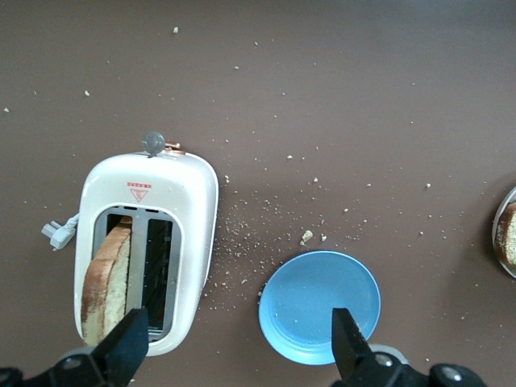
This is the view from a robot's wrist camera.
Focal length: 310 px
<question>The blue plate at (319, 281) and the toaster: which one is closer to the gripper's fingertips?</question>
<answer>the toaster</answer>
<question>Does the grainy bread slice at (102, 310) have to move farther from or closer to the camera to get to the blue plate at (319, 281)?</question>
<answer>farther</answer>
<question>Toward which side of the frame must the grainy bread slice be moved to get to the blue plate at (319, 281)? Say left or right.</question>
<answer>right</answer>
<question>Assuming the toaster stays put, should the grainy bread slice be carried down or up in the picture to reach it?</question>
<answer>up</answer>
